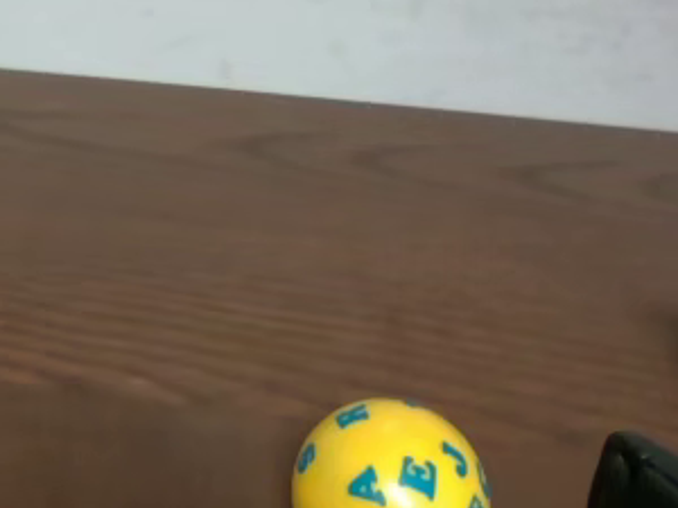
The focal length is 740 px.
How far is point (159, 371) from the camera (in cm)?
33.7
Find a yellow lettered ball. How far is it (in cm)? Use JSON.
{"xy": [389, 482], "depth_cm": 22.3}
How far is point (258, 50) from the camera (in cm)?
58.2
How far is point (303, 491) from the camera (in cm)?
24.0
